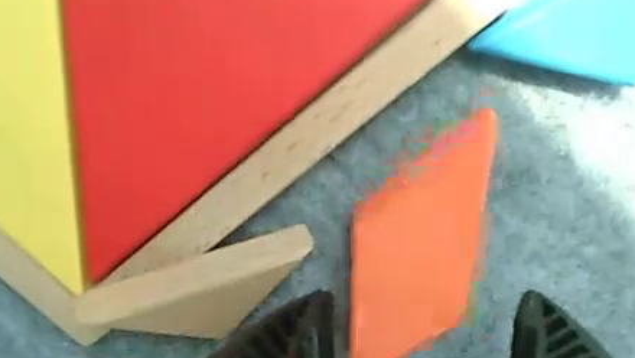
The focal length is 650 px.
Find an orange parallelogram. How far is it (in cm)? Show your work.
Pixel: (422, 246)
Opposite edges: (348, 241), (481, 258)
Apparent span = sqrt((481 - 348)^2 + (258 - 241)^2) = 134 px
Actual span ≈ 2.9 cm
Distance from the camera = focal length * actual span / apparent span = 650 * 2.9 / 134 = 14.1 cm
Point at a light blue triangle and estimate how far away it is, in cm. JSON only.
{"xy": [602, 3], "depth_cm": 12.2}
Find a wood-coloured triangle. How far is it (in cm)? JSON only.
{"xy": [191, 285], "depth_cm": 14.0}
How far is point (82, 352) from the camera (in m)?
0.157
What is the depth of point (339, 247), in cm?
14.9
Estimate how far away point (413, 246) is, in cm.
13.8
